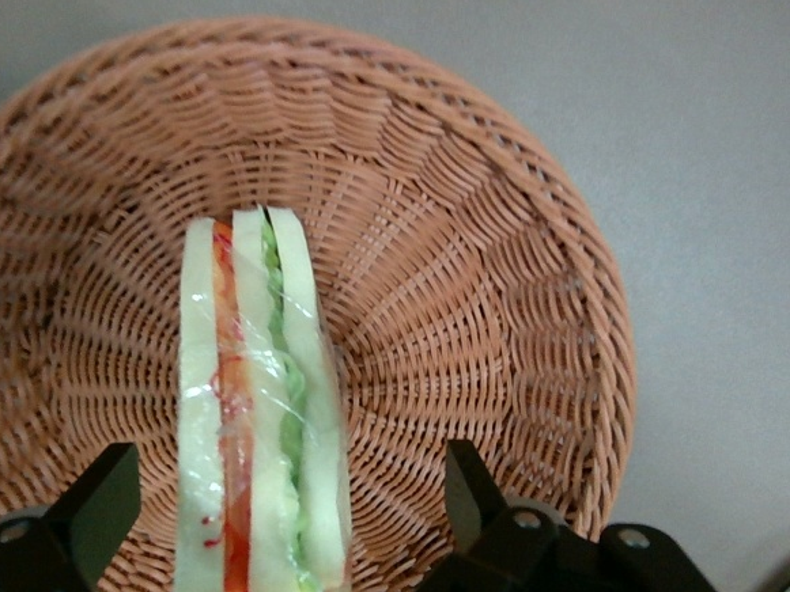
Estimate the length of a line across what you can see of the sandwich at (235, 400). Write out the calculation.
Physical span ≈ 5.2 cm
Opposite edges: (178, 400), (339, 400)
Apparent span = 339 − 178 = 161 px
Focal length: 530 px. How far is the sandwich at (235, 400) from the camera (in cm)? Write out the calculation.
Depth = focal length × physical span ÷ apparent span = 530 × 5.2 ÷ 161 = 17.1 cm
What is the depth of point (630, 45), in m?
0.229
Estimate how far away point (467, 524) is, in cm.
12.3
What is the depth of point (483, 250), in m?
0.232
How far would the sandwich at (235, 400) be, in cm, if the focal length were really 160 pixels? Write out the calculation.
Depth = focal length × physical span ÷ apparent span = 160 × 5.2 ÷ 161 = 5.2 cm
